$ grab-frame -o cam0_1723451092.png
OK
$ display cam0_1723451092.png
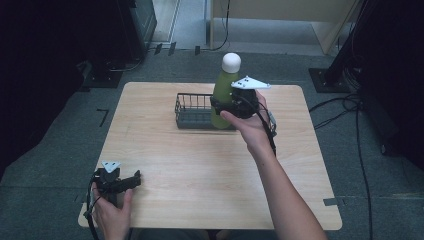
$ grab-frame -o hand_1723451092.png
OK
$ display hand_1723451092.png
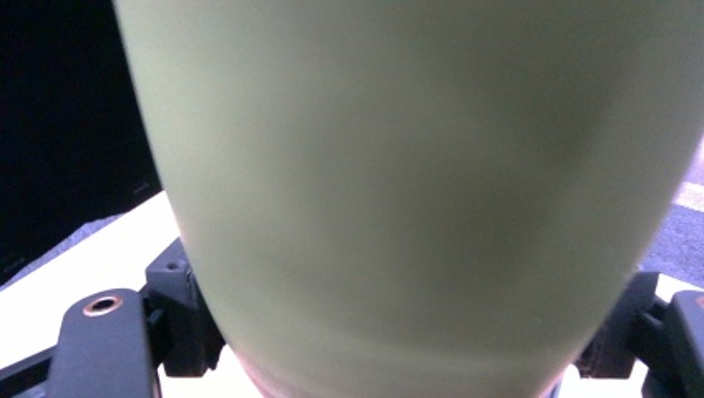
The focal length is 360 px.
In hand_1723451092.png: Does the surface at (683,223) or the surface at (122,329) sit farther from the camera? surface at (683,223)
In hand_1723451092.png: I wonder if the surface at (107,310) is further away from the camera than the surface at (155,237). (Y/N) N.
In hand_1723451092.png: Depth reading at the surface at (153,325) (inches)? 2.7
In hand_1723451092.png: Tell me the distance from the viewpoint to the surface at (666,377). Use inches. 2.6
